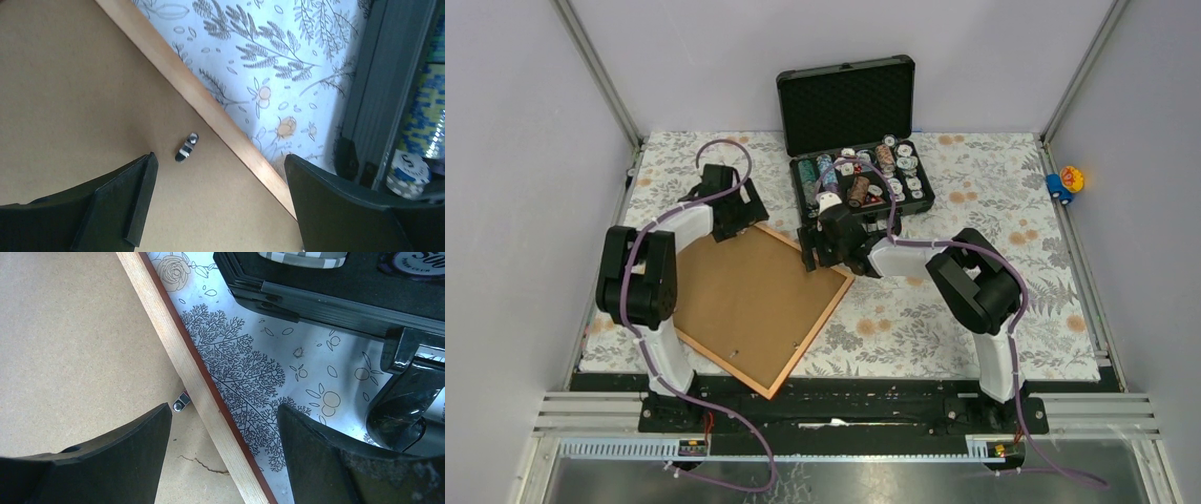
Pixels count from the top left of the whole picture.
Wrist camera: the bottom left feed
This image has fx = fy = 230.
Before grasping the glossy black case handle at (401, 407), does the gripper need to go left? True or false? false
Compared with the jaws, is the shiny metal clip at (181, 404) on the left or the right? left
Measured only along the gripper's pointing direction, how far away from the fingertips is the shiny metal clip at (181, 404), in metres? 0.006 metres
